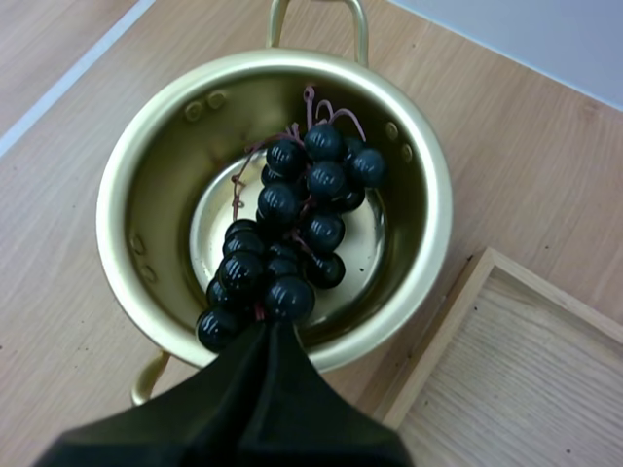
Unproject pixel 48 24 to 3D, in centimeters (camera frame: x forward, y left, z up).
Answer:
(30.5, 21.6, 17.2)

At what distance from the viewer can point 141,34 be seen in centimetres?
29.8

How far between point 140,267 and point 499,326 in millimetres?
194

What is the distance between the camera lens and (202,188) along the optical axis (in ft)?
0.797

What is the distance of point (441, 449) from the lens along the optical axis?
19.7 cm

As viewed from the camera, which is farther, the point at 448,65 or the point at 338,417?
the point at 448,65

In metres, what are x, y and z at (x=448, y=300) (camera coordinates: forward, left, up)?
(0.221, -0.078, -0.037)

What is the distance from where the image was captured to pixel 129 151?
0.608 feet

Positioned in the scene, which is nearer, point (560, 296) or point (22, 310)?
point (560, 296)

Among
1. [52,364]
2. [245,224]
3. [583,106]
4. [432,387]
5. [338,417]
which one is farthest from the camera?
[583,106]

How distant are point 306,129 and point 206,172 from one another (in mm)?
68

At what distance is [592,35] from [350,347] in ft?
0.974

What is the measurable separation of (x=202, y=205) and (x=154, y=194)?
4.0cm

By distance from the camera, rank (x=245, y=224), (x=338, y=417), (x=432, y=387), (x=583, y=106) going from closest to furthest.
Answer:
(x=338, y=417) < (x=245, y=224) < (x=432, y=387) < (x=583, y=106)

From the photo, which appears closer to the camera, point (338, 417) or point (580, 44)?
point (338, 417)

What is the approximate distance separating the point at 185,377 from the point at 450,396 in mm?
149

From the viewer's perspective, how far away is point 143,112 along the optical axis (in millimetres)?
191

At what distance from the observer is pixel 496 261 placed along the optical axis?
0.208m

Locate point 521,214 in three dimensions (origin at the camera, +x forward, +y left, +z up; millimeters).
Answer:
(241, -132, 14)

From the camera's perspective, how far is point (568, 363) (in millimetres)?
205

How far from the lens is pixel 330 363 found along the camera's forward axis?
15.1cm

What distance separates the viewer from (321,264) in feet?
0.622

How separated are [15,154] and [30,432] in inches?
7.41
